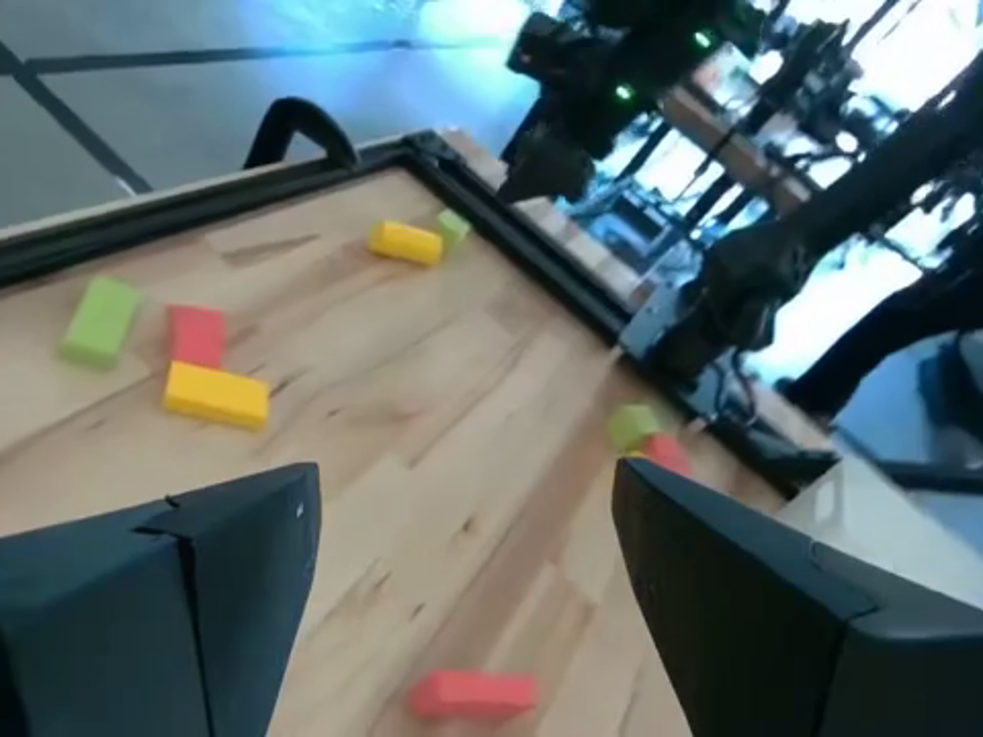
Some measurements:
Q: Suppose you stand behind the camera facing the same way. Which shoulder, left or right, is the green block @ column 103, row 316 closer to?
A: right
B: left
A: B
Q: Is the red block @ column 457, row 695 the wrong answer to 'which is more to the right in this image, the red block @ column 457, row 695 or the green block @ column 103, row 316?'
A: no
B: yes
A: A
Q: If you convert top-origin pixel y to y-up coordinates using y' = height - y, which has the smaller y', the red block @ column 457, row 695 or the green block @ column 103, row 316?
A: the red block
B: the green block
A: A
